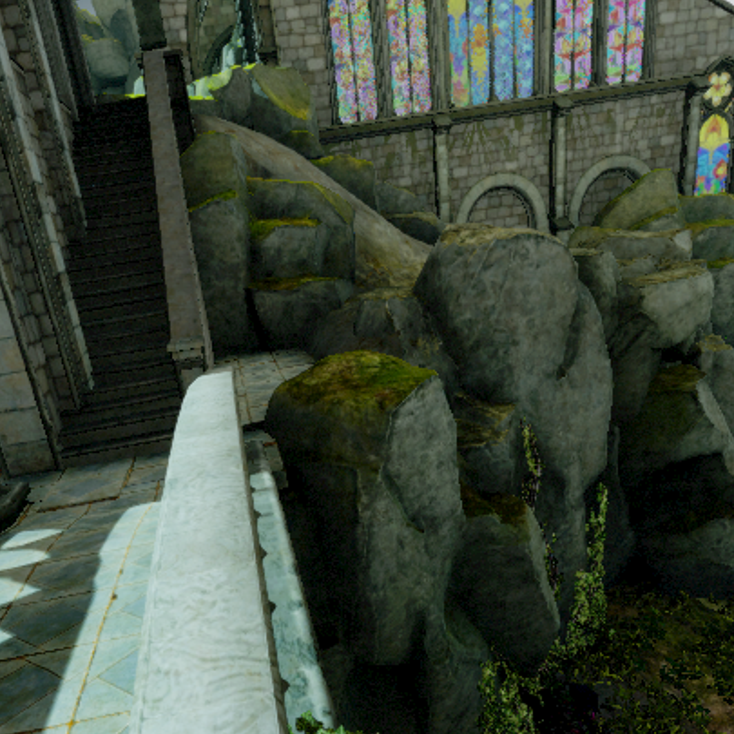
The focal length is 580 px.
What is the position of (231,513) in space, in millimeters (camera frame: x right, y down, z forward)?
(-520, 562, 2093)

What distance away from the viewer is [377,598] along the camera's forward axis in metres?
7.25

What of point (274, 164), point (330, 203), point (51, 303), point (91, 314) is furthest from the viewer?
point (274, 164)

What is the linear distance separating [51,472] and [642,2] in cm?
3117

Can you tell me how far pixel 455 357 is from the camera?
1096 centimetres

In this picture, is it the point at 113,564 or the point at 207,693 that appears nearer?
the point at 207,693

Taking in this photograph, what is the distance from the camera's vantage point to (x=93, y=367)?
9360 millimetres

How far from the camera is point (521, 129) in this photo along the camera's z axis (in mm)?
25721

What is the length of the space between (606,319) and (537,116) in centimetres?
1638

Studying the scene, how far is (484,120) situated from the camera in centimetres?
2525

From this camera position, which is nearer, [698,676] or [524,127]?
[698,676]

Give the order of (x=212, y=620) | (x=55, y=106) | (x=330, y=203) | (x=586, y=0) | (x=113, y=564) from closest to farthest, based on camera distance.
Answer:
(x=212, y=620) < (x=113, y=564) < (x=55, y=106) < (x=330, y=203) < (x=586, y=0)

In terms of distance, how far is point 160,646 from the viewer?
4.75ft

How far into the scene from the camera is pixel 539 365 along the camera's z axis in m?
11.0

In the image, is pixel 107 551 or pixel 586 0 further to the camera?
pixel 586 0

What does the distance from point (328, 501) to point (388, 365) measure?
2328mm

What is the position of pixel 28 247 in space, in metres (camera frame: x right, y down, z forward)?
(-4.93, -1.71, 8.05)

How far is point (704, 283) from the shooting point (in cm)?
1288

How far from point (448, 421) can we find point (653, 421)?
6257 millimetres

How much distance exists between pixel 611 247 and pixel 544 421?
6.71m

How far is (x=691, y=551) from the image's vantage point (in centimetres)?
1275

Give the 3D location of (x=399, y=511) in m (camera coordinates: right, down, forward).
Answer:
(0.39, 1.95, 7.62)

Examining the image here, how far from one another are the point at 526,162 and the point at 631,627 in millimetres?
19310
